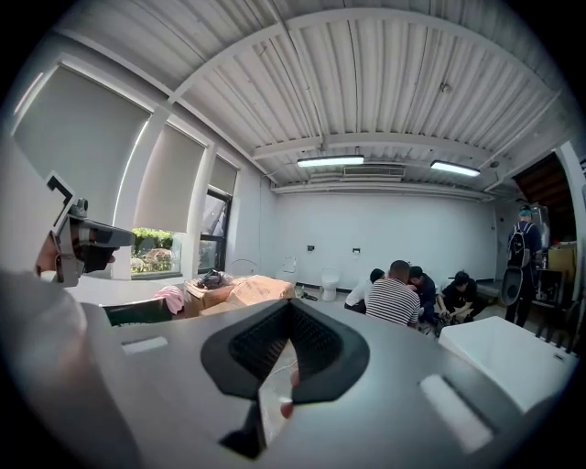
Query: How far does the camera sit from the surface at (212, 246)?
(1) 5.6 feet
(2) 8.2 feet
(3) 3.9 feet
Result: 2
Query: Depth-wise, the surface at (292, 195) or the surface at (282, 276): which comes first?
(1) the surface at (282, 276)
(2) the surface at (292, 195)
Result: 1
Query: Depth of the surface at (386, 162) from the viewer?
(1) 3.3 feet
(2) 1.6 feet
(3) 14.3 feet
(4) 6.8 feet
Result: 4
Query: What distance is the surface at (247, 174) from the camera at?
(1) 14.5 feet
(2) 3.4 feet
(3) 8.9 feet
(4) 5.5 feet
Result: 3
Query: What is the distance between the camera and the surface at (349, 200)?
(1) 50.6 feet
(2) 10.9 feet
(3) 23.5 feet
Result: 2
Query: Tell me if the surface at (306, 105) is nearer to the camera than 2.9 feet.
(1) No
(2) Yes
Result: 1
